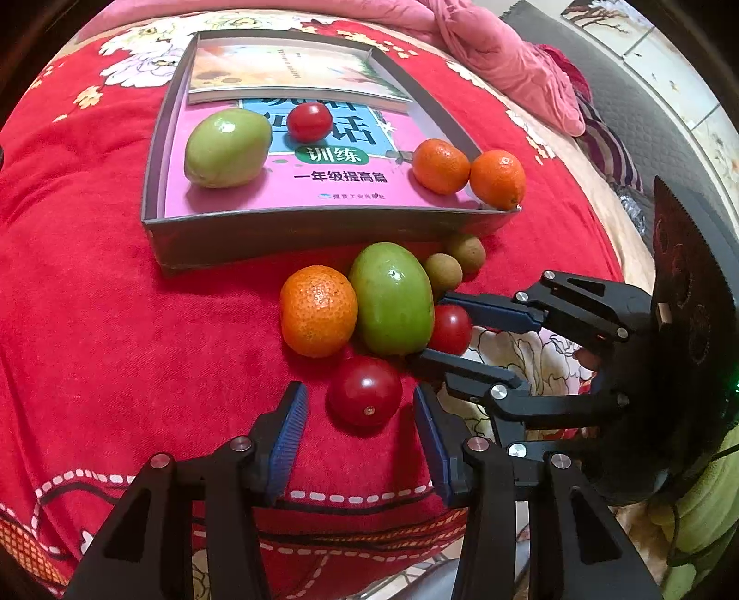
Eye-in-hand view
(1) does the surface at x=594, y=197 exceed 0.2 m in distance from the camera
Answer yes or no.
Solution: Yes
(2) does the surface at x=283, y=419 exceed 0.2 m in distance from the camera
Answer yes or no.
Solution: No
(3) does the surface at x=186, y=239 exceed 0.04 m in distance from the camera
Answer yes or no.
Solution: Yes
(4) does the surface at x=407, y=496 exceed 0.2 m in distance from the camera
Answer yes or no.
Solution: No
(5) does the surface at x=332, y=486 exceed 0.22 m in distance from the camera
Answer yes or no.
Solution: No
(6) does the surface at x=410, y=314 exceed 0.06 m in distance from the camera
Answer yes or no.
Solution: Yes
